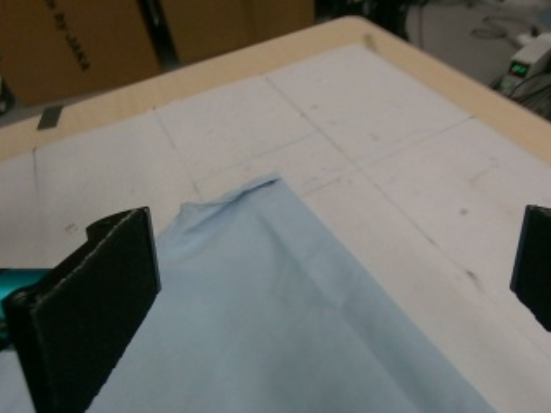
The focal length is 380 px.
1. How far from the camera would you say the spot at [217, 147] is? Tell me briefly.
The camera is 35.4 cm from the spot at [217, 147].
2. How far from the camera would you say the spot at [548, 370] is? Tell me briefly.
The camera is 19.5 cm from the spot at [548, 370].
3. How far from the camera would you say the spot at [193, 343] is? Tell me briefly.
The camera is 22.8 cm from the spot at [193, 343].
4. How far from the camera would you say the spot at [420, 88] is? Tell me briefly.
The camera is 38.4 cm from the spot at [420, 88].
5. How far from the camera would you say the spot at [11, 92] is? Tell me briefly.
The camera is 171.6 cm from the spot at [11, 92].
